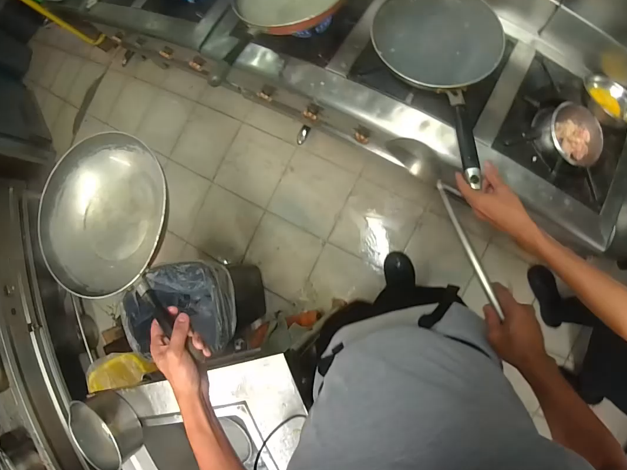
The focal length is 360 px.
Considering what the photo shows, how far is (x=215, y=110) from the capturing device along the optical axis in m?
1.70

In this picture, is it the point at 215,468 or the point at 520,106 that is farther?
the point at 520,106

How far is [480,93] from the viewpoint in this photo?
0.69 metres

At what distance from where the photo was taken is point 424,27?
665mm

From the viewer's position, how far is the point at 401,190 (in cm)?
145.0

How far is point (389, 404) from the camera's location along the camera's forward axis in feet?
1.00

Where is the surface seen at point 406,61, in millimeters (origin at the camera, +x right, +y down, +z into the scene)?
(175, -364, 671)

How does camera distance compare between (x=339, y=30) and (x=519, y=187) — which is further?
(x=339, y=30)

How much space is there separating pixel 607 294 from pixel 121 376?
1368 mm

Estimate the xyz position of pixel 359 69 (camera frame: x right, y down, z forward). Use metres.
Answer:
(0.088, -0.376, 0.756)

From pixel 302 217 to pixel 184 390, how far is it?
1121 millimetres

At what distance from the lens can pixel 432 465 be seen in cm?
20.0

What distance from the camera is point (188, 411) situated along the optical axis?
447 mm

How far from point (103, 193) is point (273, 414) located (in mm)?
546

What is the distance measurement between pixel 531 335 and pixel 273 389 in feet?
1.58

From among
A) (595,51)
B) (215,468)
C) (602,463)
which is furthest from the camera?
(595,51)

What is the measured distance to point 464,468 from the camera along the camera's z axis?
186 mm

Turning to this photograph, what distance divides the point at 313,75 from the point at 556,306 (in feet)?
4.15

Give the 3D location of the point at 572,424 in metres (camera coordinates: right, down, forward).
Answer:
(0.316, 0.245, 0.325)

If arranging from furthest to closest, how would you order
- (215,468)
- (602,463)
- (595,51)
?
(595,51), (215,468), (602,463)

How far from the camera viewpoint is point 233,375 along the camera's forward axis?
68.8 centimetres

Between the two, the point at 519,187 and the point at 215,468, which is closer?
the point at 215,468

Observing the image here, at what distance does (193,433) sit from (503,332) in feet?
1.55
